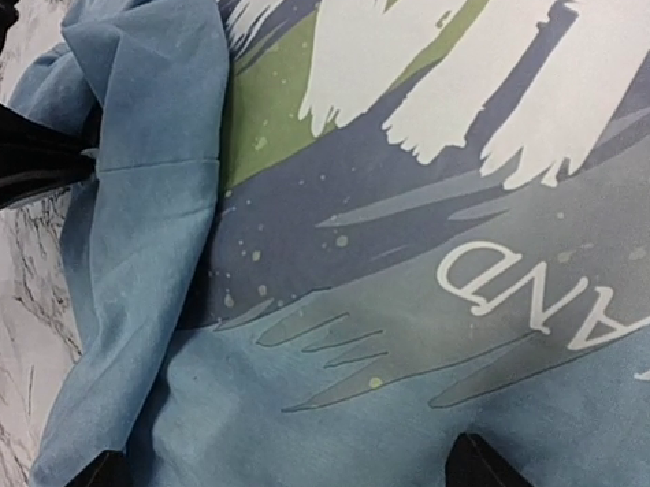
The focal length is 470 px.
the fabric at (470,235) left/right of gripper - right
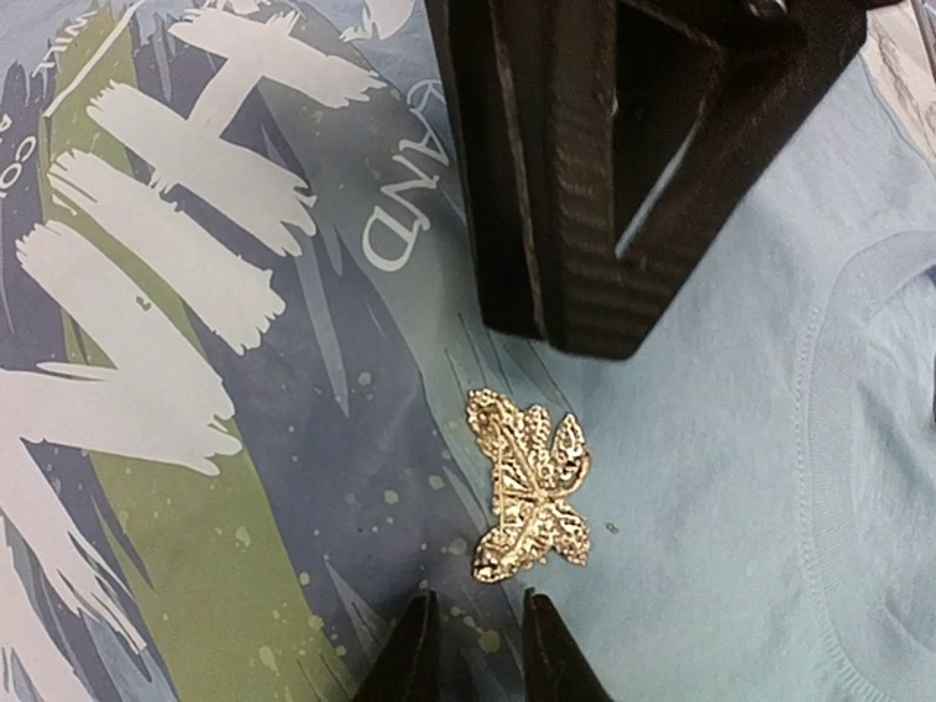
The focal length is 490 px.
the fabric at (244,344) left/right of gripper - left
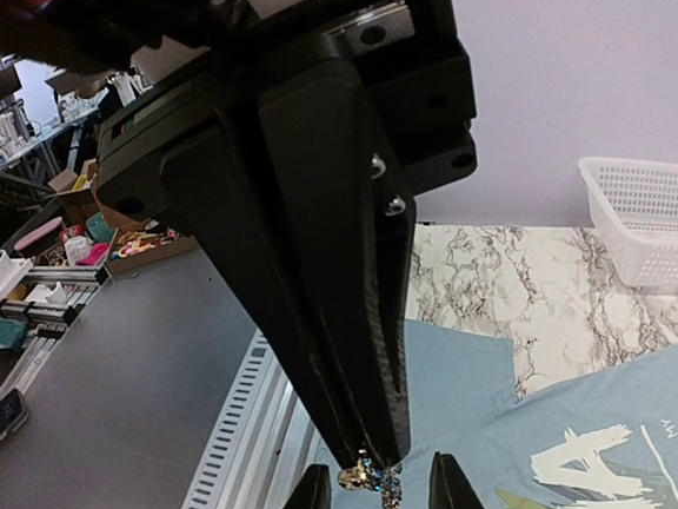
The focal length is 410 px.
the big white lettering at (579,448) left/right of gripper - right
